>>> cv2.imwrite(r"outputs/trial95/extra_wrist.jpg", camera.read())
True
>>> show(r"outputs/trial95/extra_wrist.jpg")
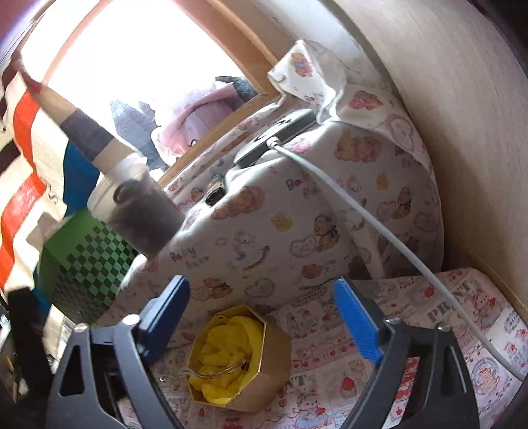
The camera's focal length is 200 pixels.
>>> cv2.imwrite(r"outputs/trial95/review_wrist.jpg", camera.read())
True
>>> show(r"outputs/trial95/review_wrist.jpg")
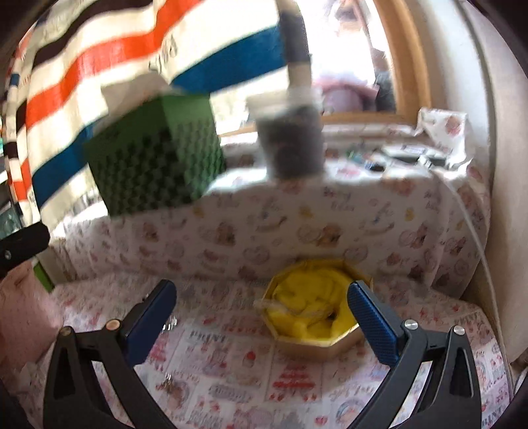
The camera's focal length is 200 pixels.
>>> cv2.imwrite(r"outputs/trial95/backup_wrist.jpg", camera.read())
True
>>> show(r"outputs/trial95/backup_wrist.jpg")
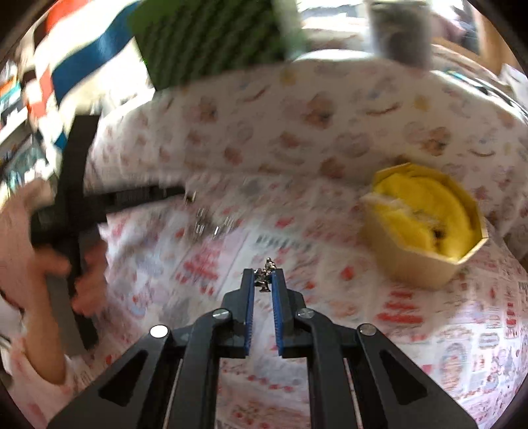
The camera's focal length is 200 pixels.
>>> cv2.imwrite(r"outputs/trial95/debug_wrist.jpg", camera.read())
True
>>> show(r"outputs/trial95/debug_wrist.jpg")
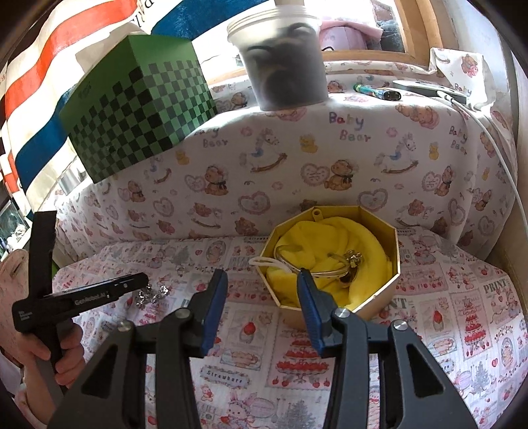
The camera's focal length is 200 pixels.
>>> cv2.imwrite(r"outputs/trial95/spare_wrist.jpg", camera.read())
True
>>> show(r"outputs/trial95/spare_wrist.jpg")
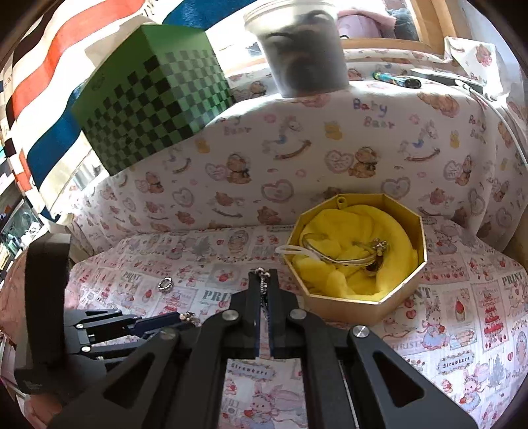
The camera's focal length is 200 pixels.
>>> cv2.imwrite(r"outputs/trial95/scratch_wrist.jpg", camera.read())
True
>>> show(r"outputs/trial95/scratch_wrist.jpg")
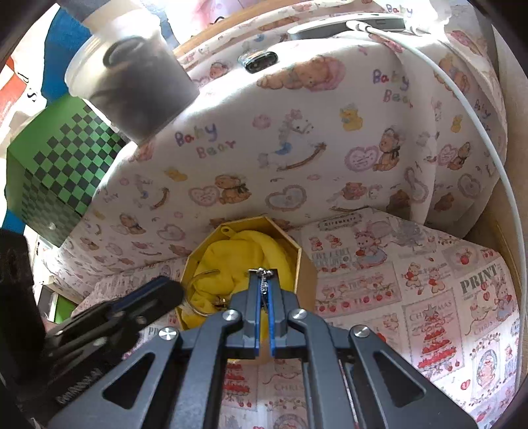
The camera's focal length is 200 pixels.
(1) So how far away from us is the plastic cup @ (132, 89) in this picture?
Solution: It's roughly 103 mm from the lens.
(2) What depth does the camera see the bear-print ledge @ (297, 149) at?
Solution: Estimated at 126 mm.
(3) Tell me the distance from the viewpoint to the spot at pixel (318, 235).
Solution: Roughly 188 mm.
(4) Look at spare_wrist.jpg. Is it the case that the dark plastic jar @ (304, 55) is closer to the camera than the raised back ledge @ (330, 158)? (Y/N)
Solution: Y
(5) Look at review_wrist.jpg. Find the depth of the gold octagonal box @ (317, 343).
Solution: About 150 mm from the camera.
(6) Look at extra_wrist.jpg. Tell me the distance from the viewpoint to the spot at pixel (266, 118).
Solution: Somewhere near 243 mm.
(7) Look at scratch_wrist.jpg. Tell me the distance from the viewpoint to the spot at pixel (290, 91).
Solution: About 96 mm.
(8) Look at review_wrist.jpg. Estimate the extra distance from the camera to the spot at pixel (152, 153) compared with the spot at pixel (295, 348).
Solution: The spot at pixel (152, 153) sits 30 mm further back.
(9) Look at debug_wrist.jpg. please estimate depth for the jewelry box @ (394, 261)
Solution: It's about 134 mm away.
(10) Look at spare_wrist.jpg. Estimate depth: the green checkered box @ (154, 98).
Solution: The green checkered box @ (154, 98) sits about 144 mm away.
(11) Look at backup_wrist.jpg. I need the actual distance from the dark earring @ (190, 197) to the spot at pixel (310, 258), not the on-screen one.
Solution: roughly 175 mm
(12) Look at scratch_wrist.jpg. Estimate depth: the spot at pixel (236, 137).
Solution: Somewhere near 119 mm.
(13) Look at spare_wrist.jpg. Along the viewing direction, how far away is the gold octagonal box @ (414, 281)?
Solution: Close to 111 mm.
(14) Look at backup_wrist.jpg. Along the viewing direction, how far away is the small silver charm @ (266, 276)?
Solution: Maybe 129 mm.
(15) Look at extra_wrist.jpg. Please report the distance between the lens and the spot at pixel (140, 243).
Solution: Looks like 205 mm.
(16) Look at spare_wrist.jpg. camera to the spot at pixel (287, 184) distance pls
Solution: Looks like 213 mm.
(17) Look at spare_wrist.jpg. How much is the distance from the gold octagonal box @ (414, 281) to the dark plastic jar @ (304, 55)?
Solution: About 205 mm apart.
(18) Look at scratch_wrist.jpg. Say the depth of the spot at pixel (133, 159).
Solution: 134 mm from the camera.
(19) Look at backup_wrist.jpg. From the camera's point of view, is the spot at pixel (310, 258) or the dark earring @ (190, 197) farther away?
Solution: The dark earring @ (190, 197), by depth.
